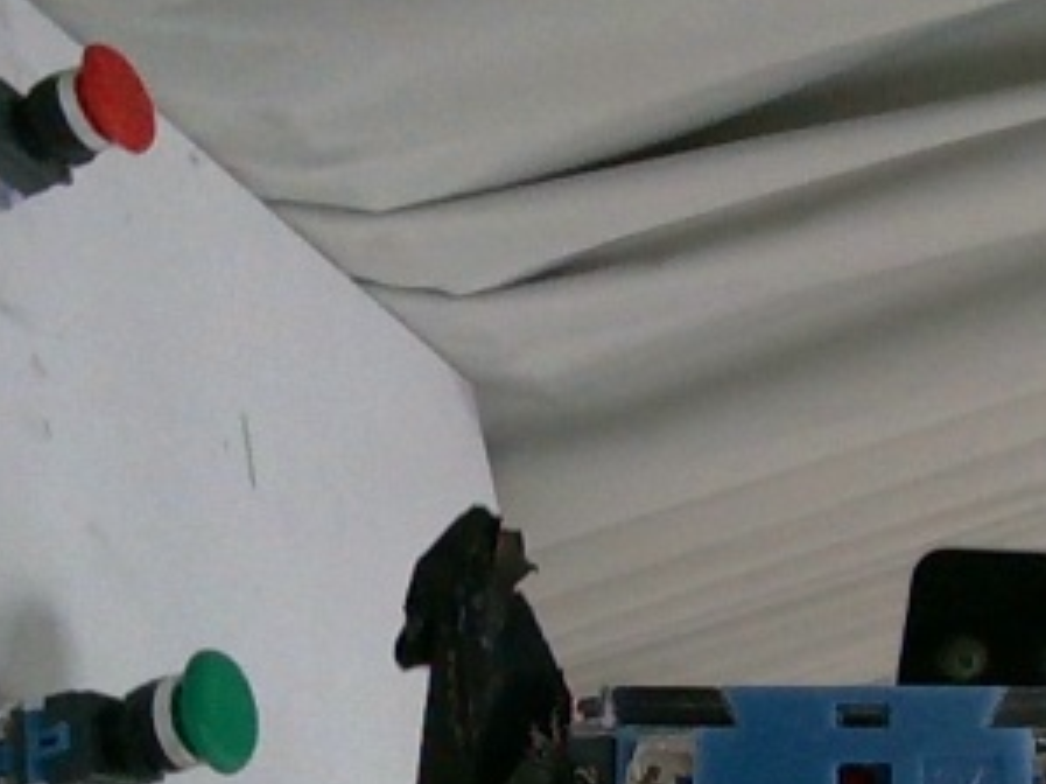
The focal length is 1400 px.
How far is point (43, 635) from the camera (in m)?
0.468
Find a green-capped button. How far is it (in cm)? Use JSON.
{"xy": [215, 708], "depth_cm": 42.0}
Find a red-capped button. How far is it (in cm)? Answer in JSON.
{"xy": [113, 96], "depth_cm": 46.9}
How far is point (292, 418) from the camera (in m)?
0.706
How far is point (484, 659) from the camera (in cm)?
14.8
